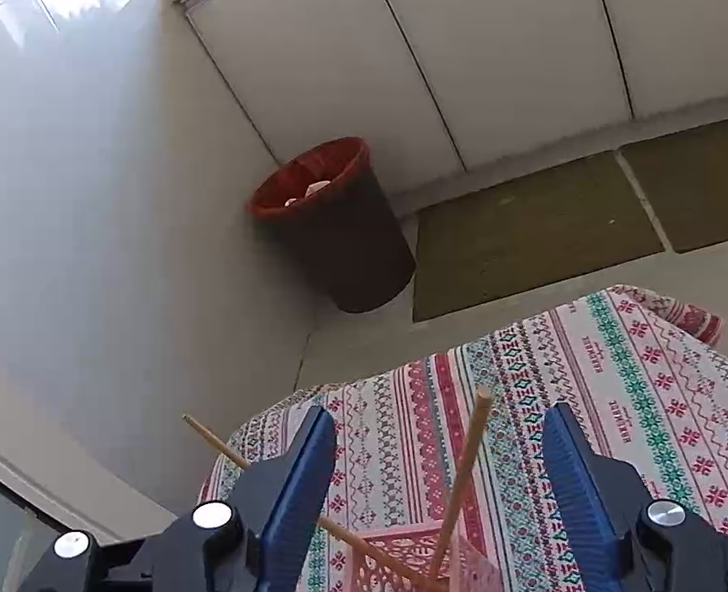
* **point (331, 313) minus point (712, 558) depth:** 107 centimeters.
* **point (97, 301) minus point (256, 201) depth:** -37 centimeters.
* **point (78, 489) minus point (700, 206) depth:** -38 centimeters.
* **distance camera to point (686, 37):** 78 centimeters.
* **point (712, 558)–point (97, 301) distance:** 73 centimeters.
